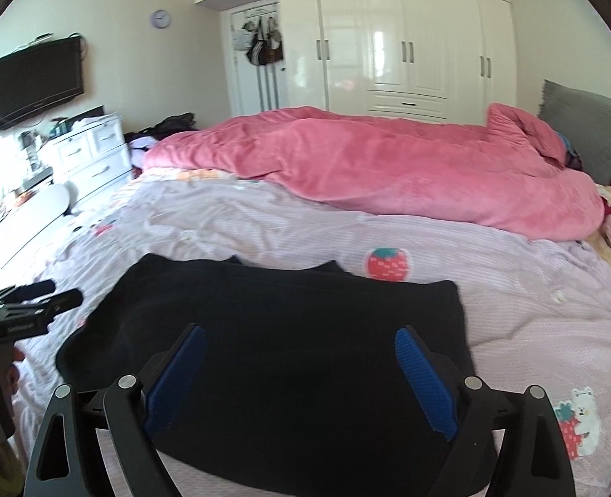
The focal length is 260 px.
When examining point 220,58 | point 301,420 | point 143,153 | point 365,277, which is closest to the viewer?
point 301,420

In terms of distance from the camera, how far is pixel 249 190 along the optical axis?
0.52 metres

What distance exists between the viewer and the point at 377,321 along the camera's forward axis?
239 mm

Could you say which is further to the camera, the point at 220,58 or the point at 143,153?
the point at 220,58

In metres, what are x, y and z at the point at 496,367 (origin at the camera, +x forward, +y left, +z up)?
(0.184, -0.191, -0.115)

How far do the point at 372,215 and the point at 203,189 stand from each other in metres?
0.37

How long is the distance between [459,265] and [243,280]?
0.28 meters

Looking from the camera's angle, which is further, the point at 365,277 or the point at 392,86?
the point at 392,86

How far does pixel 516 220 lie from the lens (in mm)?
330

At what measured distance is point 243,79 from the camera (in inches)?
109.43

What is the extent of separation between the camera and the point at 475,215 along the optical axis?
35.2cm

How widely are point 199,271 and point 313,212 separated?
0.703 feet

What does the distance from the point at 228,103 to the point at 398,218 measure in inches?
133.18

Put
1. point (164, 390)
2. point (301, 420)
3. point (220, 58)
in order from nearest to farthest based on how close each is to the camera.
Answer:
point (164, 390) < point (301, 420) < point (220, 58)

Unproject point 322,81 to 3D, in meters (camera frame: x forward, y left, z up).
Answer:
(2.138, -0.177, 1.627)

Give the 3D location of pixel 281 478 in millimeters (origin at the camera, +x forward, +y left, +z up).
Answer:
(127, 16, -160)

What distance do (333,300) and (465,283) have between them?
17.1 centimetres

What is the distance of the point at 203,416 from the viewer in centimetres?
16.3

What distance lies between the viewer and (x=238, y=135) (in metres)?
0.76

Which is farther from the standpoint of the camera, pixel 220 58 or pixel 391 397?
pixel 220 58

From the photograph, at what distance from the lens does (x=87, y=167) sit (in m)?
1.07

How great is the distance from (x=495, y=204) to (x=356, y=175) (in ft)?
0.80

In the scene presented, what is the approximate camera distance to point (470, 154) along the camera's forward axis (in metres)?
0.38
